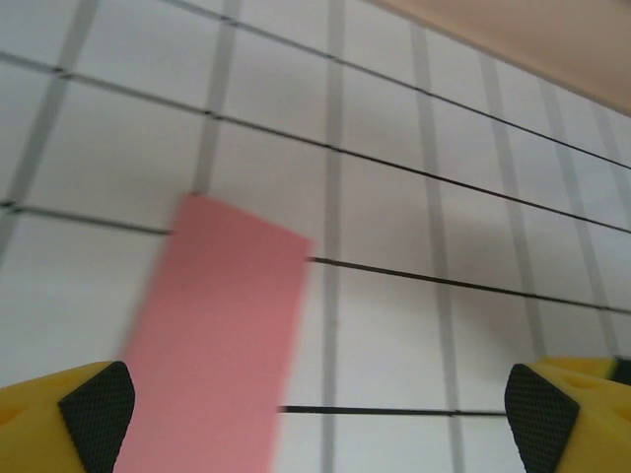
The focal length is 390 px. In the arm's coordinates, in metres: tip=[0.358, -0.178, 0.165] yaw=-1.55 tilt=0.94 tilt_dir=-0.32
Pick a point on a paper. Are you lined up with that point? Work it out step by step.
Paper: pixel (222, 335)
Where the gripper would land if it went straight down: (206, 395)
Offset right in the image: about 0.006 m
Offset up in the image: about 0.035 m
Image right, in the arm's axes = (cos(yaw), sin(yaw)) = (cos(-1.55), sin(-1.55)) = (0.021, -1.000)
Image up, in the arm's axes = (-sin(yaw), cos(yaw)) = (1.000, 0.021)
Move = offset right * image right + offset up * image up = 0.006 * (0.021, -1.000) + 0.035 * (1.000, 0.021) = (0.035, -0.005) m
Goal = tip + move = (0.358, -0.178) + (0.035, -0.005) = (0.393, -0.183) m
Length of the move = sqrt(0.035^2 + (-0.005)^2) = 0.035 m
Lined up (within 0.02 m)? 0.035 >= 0.02, so no
